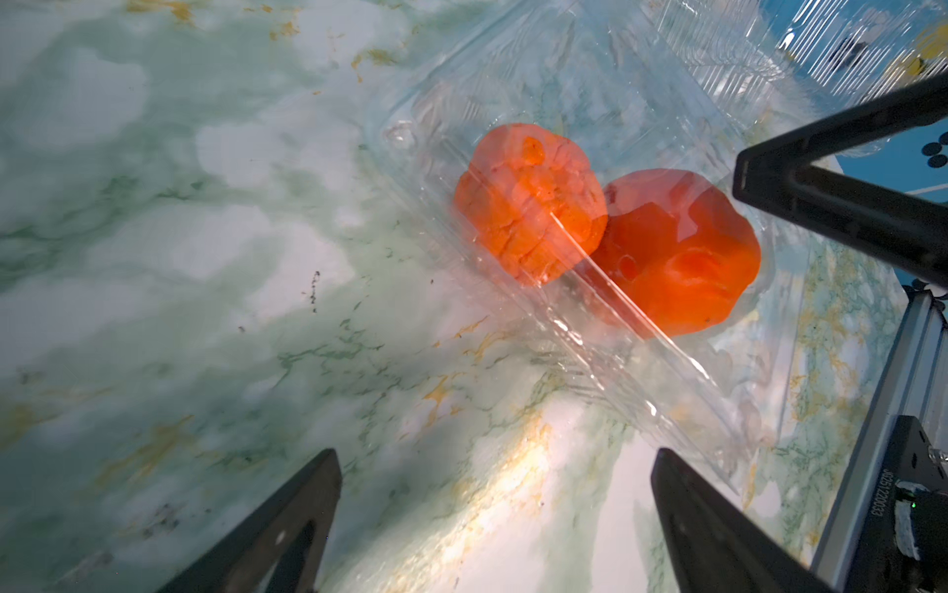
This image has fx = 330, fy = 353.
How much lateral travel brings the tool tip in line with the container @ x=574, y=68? 5.8cm right
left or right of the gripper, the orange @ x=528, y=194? Right
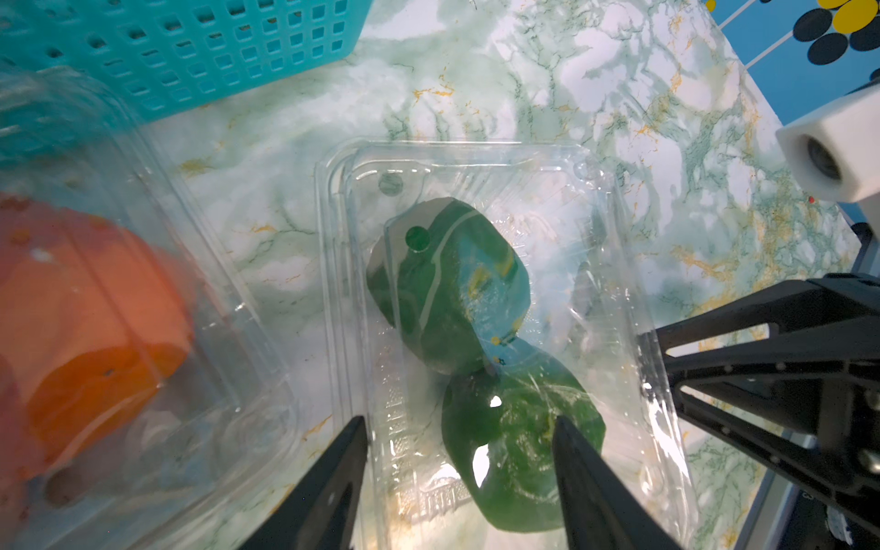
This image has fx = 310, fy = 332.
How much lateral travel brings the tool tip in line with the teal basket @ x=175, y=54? 10.5cm left
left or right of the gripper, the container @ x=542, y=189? Right
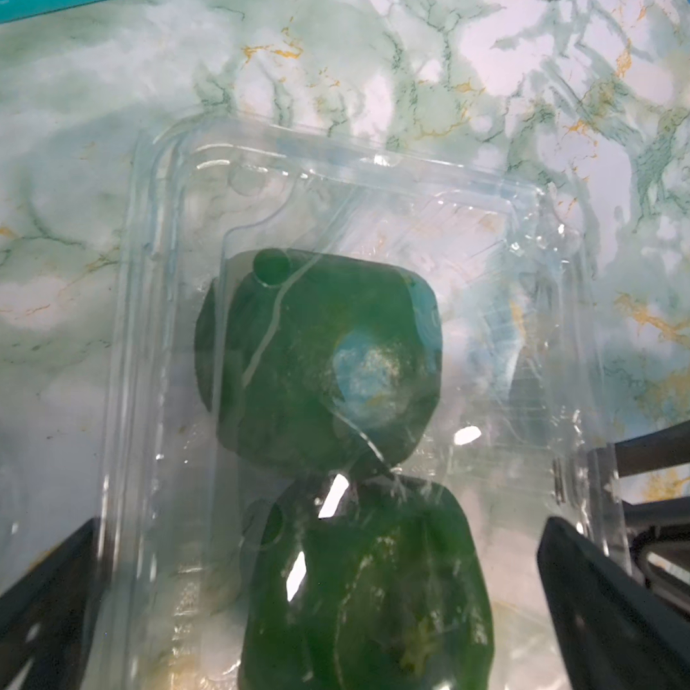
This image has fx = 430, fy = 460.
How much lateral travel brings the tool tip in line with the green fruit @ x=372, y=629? 1.2cm right
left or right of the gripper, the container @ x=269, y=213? Left
